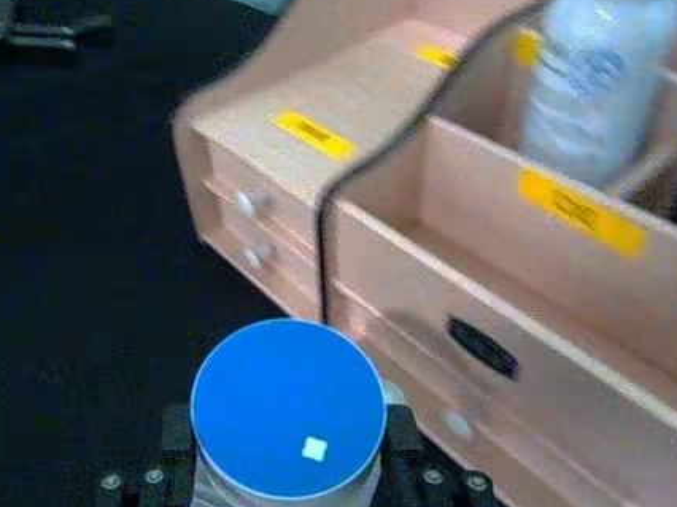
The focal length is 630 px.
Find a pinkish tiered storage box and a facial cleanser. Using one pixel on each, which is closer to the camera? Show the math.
Pinkish tiered storage box: at (423, 189), depth ≈ 29.8 cm
Facial cleanser: at (606, 16), depth ≈ 21.0 cm
Compare the depths: 21.0 < 29.8
Answer: facial cleanser
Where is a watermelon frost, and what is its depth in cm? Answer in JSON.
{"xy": [288, 426], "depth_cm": 14.6}
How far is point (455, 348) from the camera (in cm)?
24.0
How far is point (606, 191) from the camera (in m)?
0.235
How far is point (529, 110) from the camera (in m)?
0.253
